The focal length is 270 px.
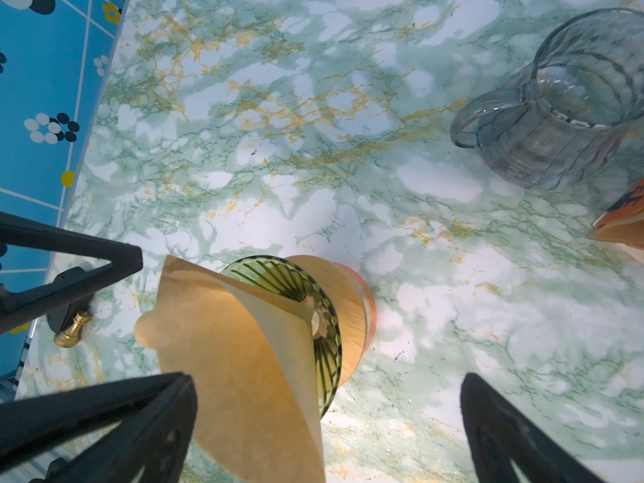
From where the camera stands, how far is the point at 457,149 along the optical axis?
10.96 inches

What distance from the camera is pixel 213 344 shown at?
0.157m

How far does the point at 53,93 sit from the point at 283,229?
0.492 meters

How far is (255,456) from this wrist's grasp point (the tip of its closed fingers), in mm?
66

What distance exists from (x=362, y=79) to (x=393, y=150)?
94 millimetres

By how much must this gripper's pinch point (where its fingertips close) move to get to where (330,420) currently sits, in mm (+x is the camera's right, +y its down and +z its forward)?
(9, 133, 199)

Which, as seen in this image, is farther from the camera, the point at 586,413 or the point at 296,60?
the point at 296,60

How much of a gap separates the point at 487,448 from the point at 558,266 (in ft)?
0.776

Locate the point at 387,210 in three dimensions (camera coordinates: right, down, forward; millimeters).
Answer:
(73, -32, 295)

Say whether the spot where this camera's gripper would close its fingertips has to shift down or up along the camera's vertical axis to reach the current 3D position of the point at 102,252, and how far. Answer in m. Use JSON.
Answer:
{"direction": "up", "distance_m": 0.043}

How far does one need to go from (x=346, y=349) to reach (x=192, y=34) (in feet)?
1.573

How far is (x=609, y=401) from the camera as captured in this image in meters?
0.224

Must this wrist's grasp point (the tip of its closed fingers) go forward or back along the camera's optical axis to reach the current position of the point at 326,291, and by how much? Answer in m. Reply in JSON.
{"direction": "forward", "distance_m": 0.111}

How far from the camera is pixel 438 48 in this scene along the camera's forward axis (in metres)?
0.294

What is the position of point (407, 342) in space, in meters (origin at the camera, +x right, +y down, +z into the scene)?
(0.089, 0.097, 0.277)

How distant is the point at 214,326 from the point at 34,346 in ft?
1.662

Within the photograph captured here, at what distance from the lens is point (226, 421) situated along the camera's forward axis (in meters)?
0.140

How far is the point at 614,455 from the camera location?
0.221m

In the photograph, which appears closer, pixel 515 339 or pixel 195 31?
pixel 515 339

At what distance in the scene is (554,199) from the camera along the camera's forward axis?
24.8cm

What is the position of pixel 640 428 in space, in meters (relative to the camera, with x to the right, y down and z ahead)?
(0.261, 0.145, 0.217)

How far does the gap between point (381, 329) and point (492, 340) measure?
0.337 feet

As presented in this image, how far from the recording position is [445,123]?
0.933 feet

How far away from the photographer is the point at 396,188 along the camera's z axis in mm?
294

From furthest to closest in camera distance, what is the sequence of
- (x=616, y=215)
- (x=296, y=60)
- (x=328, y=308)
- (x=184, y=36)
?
(x=184, y=36) → (x=296, y=60) → (x=616, y=215) → (x=328, y=308)

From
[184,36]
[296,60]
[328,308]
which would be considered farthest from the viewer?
[184,36]

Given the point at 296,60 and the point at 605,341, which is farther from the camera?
the point at 296,60
